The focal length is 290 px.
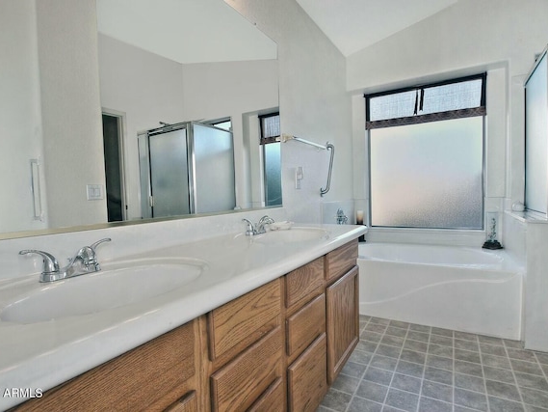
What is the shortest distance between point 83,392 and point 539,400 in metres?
1.99

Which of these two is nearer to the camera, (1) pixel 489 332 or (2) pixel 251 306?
(2) pixel 251 306

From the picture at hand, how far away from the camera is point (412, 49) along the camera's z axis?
9.68 feet

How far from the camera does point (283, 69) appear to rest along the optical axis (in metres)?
2.10

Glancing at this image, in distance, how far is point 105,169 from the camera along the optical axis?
105cm

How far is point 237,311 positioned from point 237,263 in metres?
0.15

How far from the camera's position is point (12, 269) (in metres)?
0.79

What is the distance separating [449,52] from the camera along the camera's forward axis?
278 centimetres

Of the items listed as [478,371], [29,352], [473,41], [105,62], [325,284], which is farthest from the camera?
[473,41]

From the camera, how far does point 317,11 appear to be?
2.43m

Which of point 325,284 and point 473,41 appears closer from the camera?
point 325,284

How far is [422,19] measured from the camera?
2.88 meters

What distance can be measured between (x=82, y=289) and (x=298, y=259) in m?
0.63

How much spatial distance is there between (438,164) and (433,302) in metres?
1.55

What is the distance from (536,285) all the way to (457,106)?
1.89m

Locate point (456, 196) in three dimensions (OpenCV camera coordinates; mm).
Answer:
(1933, -102, 3025)

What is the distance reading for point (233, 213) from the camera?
5.38 ft

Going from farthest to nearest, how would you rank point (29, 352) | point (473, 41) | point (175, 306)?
point (473, 41) > point (175, 306) > point (29, 352)

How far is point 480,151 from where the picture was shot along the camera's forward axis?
288 cm

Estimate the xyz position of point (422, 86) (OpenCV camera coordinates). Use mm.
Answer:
(1609, -1293, 3099)

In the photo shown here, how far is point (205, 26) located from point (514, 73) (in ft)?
8.90

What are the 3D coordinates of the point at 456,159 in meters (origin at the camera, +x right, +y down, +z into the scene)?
(1.92, -0.49, 3.00)

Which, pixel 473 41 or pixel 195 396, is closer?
pixel 195 396
